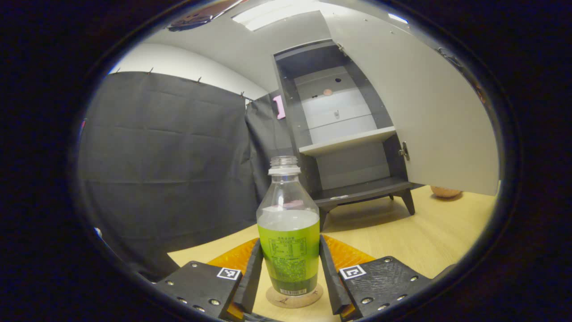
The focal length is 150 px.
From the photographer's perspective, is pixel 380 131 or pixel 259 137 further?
pixel 259 137

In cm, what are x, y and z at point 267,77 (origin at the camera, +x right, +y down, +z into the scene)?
(-36.4, -206.6, 254.3)

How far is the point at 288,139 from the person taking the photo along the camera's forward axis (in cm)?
120.1

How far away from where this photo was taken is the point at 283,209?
11.2 cm

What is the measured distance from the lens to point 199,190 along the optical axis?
34.44 inches

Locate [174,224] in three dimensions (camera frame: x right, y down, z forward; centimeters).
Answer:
(-72.4, 45.6, 63.9)

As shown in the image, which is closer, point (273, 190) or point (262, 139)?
point (273, 190)

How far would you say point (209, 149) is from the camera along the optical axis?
101.9cm

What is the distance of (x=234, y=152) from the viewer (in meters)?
1.197

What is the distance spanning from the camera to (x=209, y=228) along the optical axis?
824 millimetres

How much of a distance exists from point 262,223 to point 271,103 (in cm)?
151.3

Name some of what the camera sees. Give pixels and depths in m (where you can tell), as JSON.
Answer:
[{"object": "desk", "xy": [415, 237]}, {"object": "round coaster", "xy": [294, 298]}, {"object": "bottle", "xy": [289, 232], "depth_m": 0.100}, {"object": "cabinet", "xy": [344, 129], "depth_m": 0.687}]

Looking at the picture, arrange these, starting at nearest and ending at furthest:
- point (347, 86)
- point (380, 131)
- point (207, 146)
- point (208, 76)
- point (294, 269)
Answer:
point (294, 269) → point (380, 131) → point (347, 86) → point (207, 146) → point (208, 76)

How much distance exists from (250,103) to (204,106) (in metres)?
0.601

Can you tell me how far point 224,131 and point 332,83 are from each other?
0.980m

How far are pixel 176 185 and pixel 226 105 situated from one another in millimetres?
1008

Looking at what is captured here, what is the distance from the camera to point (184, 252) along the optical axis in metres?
0.368

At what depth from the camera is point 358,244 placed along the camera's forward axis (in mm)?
301
